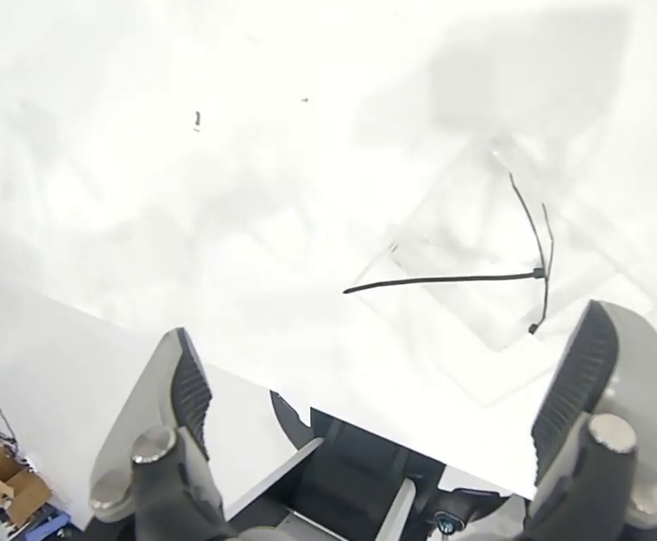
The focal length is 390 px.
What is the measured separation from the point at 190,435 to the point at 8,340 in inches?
119.77

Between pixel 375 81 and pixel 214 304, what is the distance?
21.0 centimetres

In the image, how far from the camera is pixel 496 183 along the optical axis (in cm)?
17.4

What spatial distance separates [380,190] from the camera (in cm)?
20.6

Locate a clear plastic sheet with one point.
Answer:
[570, 237]

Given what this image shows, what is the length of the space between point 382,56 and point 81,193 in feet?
0.890

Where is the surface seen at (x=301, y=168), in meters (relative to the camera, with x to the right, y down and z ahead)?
(-0.013, -0.056, 0.226)

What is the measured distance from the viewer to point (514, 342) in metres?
0.202

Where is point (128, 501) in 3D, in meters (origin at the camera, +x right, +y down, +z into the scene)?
(-0.038, 0.045, 0.078)

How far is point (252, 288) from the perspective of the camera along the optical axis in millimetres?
291

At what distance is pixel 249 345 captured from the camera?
12.65 inches

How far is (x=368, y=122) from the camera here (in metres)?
0.195

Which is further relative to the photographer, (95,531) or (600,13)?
(600,13)

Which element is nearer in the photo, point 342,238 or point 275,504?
point 342,238

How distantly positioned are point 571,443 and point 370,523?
718mm

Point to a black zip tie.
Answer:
(448, 280)

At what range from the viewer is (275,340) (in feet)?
0.995

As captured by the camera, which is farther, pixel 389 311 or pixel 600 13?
pixel 389 311

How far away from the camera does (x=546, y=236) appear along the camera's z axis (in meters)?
0.172
